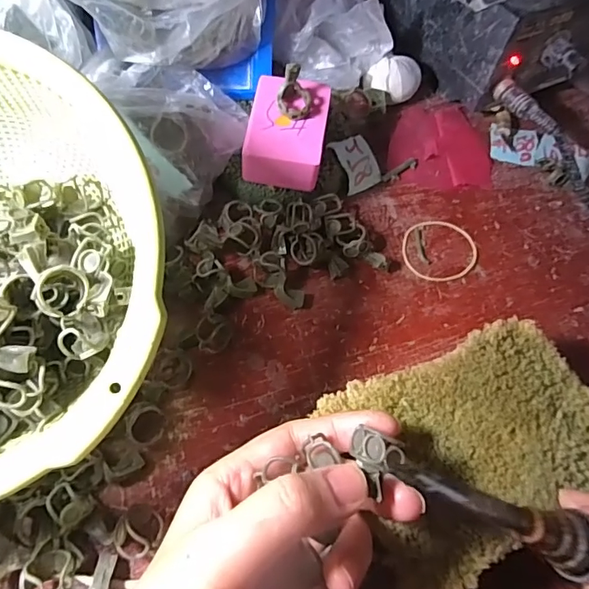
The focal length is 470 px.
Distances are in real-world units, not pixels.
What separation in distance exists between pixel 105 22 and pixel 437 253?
0.251m

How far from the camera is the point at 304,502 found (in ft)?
0.532

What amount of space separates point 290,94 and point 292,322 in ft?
0.473

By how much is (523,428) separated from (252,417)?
0.137 meters

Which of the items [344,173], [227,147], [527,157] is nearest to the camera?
[227,147]

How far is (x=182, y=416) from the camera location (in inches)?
10.49

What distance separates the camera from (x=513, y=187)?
35.9 cm

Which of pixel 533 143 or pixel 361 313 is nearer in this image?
pixel 361 313

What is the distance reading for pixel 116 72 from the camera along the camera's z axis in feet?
0.903

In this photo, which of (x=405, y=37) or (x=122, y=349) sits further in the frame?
(x=405, y=37)

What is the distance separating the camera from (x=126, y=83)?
0.897 ft

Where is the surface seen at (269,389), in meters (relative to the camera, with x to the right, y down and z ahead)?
(-0.015, 0.054, 0.278)

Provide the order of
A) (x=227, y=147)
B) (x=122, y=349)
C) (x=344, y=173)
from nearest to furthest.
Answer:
(x=122, y=349) → (x=227, y=147) → (x=344, y=173)

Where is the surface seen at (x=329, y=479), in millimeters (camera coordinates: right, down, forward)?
(12, 65, 174)

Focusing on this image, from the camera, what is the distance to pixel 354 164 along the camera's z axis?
0.330 meters

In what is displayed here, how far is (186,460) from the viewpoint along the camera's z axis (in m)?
0.259

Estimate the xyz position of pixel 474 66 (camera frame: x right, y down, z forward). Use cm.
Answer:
(13.4, -17.1, 34.7)

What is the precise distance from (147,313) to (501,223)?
26.6 centimetres

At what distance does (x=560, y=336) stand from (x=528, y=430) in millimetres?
101

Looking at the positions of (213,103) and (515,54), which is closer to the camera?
(213,103)

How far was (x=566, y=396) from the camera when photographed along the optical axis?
0.835ft

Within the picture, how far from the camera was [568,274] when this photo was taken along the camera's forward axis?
0.333 m

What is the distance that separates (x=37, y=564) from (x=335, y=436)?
5.84 inches
